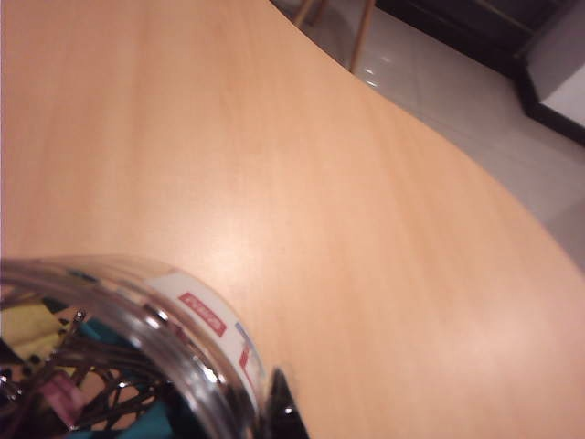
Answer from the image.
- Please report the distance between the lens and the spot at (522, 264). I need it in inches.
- Depth: 17.0 in.
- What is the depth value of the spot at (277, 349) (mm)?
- 269 mm or so.
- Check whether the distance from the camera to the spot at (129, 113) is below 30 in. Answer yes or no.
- Yes
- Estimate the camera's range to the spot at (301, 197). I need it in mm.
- Close to 355 mm.
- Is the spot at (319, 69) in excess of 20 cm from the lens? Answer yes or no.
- Yes
